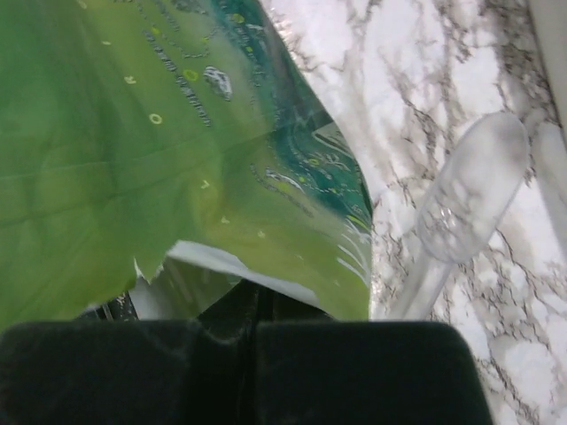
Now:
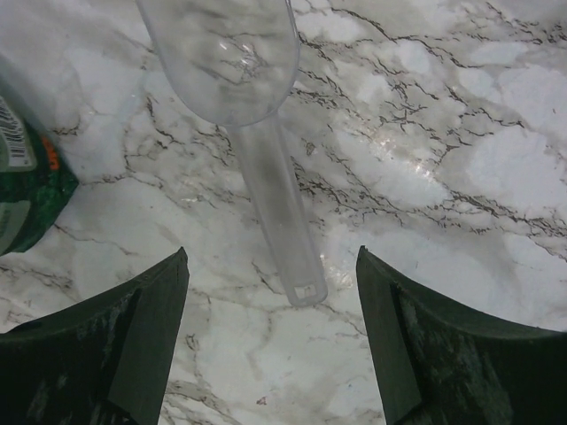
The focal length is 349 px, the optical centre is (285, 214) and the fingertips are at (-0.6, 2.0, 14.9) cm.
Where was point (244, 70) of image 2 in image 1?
[435, 224]
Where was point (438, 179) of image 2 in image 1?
[489, 345]
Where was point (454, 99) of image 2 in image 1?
[523, 310]
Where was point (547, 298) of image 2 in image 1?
out of view
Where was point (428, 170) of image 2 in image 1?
[487, 337]
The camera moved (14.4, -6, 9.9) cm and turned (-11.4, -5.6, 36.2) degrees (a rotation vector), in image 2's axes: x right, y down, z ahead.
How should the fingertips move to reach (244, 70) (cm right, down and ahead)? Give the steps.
Same point in image 1: (435, 224)
Lens distortion: small
Without the rotation = (435, 224) rotated by (11.4, 5.6, -36.2) degrees = (434, 47)
Parallax in x = 434 - 244 = 190 px
Pixels from centre = 434 - 285 = 149 px
Depth = (focal length · move right - pixels from centre · move ahead) / parallax = (349 · 14.4 - 149 · 9.9) / 190 = (5025.6 - 1475.1) / 190 = 3550.5 / 190 = 18.7 cm
Right of the camera = (x - centre x) · depth / focal length = (244 - 285) · 18.7 / 349 = -2.2 cm
Down from the camera = (y - centre y) · depth / focal length = (70 - 214) · 18.7 / 349 = -7.7 cm
From the fingertips = (right, down, depth) - fingertips = (-2.2, -7.7, 18.7) - (-0.6, 2.0, 14.9) = (-1.6, -9.7, 3.8) cm
Is that point where the fingertips would close? no
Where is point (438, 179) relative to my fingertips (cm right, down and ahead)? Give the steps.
Same point in image 1: (489, 345)
Lens distortion: small
Without the rotation = (489, 345) rotated by (11.4, 5.6, -36.2) degrees = (552, 120)
Parallax in x = 552 - 438 = 114 px
Pixels from centre = 552 - 285 = 267 px
Depth = (focal length · move right - pixels from centre · move ahead) / parallax = (349 · 14.4 - 267 · 9.9) / 114 = (5025.6 - 2643.3) / 114 = 2382.3 / 114 = 20.9 cm
Right of the camera = (x - centre x) · depth / focal length = (438 - 285) · 20.9 / 349 = 9.2 cm
Down from the camera = (y - centre y) · depth / focal length = (179 - 214) · 20.9 / 349 = -2.1 cm
From the fingertips = (right, down, depth) - fingertips = (9.2, -2.1, 20.9) - (-0.6, 2.0, 14.9) = (9.8, -4.1, 6.0) cm
Is that point where the fingertips would close? no
